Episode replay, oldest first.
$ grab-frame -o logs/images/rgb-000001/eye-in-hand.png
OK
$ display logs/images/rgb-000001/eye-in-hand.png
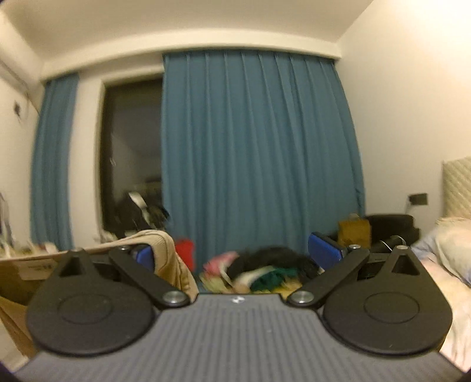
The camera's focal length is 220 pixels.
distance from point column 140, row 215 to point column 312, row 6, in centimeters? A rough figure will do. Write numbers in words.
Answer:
two hundred seventeen centimetres
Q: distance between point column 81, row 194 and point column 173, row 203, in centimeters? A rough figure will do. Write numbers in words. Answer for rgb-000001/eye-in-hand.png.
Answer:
one hundred two centimetres
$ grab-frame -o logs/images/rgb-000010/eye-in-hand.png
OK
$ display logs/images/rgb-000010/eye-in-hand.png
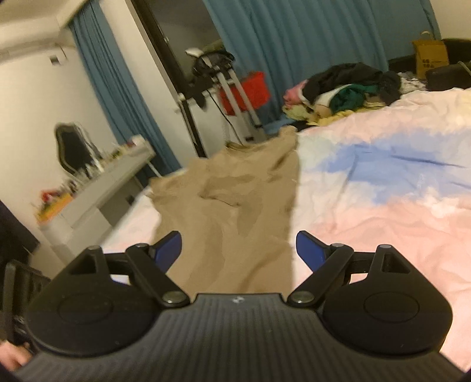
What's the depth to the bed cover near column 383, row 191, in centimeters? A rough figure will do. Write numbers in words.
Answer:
thirty centimetres
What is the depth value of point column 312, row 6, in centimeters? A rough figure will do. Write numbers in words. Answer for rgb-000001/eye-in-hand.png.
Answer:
one hundred forty centimetres
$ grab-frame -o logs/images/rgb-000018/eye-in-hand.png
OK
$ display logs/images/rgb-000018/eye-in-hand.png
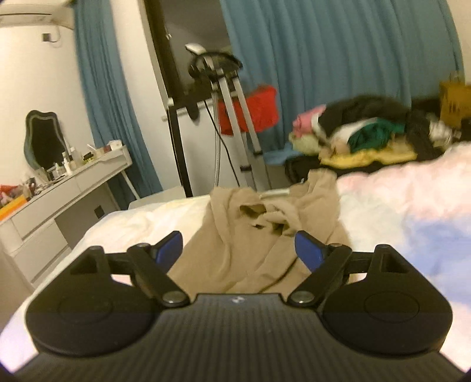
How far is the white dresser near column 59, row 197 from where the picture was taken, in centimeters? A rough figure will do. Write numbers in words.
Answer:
ninety-six centimetres
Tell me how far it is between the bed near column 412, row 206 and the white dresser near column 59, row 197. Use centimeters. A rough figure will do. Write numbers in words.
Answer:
one hundred fifty-one centimetres
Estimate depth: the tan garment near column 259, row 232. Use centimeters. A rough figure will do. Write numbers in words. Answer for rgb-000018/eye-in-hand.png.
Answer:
twenty-nine centimetres
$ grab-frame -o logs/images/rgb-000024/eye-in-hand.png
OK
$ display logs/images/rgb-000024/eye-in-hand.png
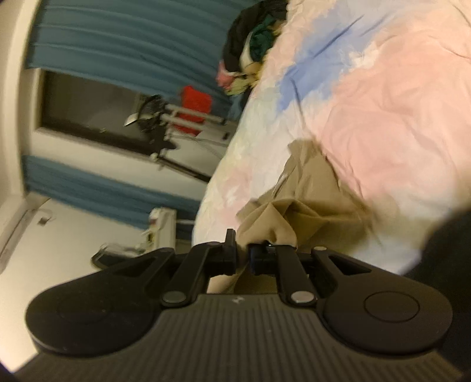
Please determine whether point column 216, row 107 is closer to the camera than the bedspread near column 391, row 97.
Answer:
no
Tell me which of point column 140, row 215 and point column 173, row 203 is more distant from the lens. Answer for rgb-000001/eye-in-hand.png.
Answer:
point column 173, row 203
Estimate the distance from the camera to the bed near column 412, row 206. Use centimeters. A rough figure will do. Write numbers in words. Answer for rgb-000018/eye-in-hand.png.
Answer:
twenty-six centimetres
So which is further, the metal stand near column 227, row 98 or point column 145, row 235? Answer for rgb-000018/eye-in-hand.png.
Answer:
the metal stand near column 227, row 98
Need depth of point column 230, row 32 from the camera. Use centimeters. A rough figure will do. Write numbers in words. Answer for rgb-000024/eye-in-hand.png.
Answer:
one hundred eight centimetres
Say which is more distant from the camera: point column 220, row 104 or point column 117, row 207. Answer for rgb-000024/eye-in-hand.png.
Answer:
point column 117, row 207
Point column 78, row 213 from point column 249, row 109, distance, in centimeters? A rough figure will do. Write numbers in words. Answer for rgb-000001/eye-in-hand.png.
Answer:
one hundred eighty-six centimetres
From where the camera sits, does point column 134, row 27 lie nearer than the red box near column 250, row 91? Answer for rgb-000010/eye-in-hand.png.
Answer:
no
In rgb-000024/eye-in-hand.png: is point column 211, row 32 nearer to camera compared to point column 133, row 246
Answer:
yes
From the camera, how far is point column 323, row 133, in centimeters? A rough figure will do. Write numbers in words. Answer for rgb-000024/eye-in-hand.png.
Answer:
thirty-five centimetres
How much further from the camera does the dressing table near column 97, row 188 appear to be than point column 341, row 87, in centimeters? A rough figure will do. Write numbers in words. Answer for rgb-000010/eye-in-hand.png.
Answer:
thirty-two centimetres
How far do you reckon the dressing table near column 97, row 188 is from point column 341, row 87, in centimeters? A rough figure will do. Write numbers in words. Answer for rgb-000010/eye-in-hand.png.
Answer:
one hundred sixty-seven centimetres
